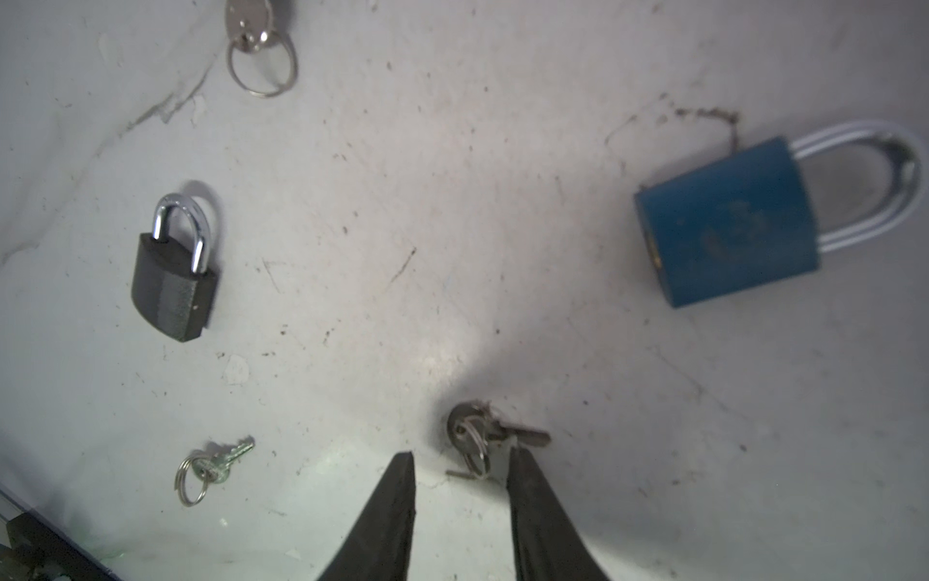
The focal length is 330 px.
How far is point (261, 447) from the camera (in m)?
0.138
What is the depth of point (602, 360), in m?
0.084
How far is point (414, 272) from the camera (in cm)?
9.8
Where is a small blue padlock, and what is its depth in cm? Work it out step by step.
Pixel: (727, 221)
Opposite edges: (766, 142), (814, 269)
Size in the image = √((814 − 766)² + (269 − 142)²) = 136 px
Physical size ≈ 2.4 cm
Distance from the camera = focal length × physical size ÷ size in the image = 330 × 2.4 ÷ 136 = 5.8 cm
